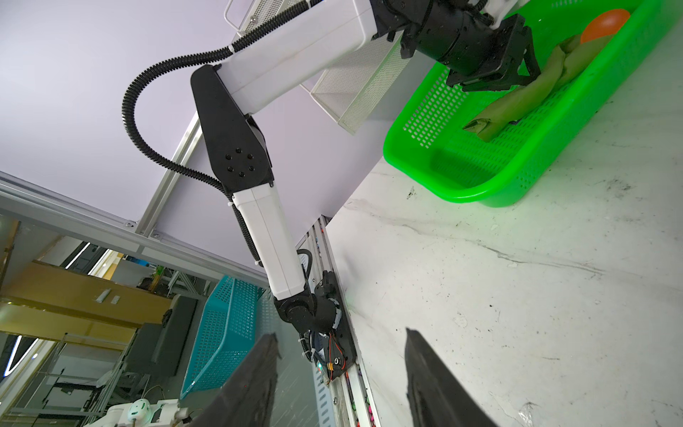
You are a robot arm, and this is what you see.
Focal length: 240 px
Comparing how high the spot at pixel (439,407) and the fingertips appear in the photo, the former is lower.
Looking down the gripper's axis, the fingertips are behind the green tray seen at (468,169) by 32.2 cm.
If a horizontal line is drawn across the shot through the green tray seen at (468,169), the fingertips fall below it.
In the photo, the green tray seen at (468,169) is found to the right of the gripper.
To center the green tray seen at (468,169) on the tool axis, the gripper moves 22.3 cm right and 4.2 cm down.
